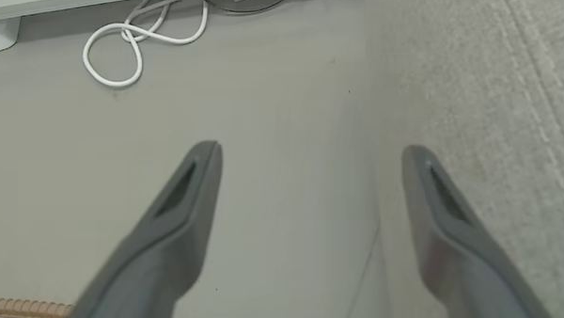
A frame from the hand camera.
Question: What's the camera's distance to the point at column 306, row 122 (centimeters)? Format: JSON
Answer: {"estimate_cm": 57.3}

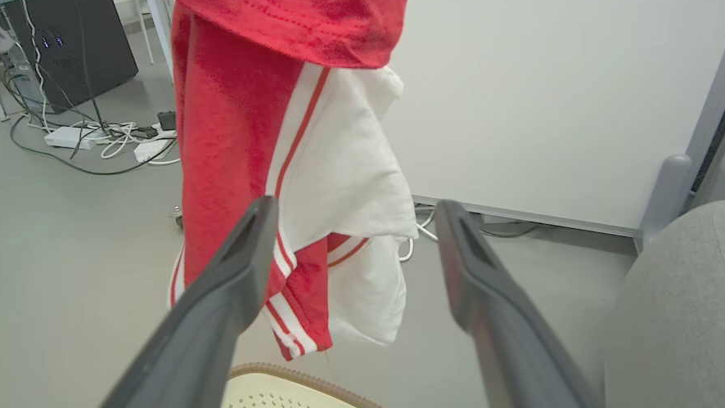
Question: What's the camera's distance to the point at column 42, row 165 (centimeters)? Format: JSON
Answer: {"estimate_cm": 130.1}

